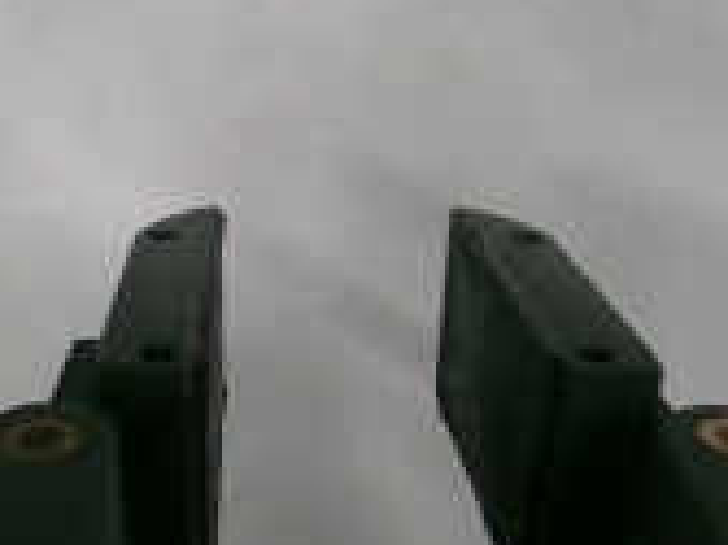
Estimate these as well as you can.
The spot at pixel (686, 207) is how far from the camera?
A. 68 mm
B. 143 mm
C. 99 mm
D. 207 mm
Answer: B
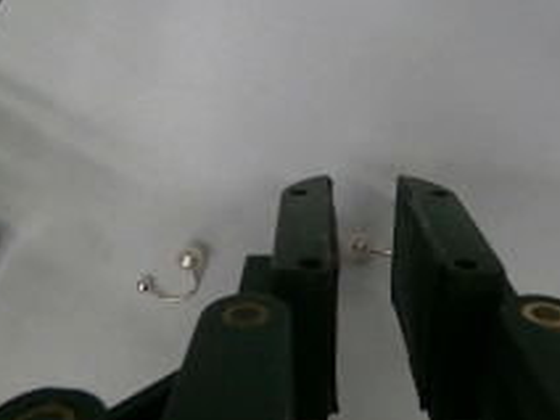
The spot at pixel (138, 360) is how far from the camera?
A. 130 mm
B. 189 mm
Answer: A
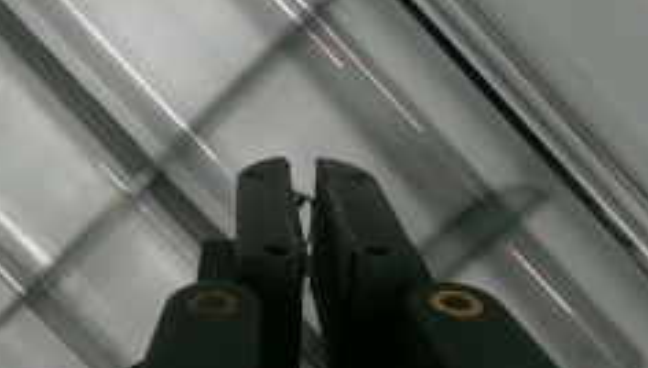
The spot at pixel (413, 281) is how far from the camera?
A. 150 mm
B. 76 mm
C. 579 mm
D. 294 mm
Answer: B
